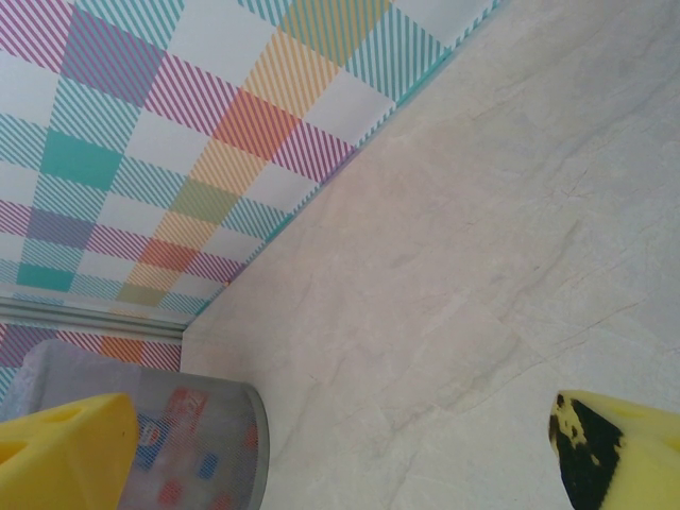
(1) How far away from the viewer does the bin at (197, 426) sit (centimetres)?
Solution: 52.5
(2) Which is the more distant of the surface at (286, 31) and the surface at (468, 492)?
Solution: surface at (286, 31)
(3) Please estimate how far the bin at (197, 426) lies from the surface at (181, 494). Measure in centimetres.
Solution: 7.6
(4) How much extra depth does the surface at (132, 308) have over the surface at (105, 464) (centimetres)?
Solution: 84.7
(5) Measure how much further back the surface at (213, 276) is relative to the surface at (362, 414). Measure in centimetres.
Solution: 41.8
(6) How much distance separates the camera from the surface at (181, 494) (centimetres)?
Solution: 48.3
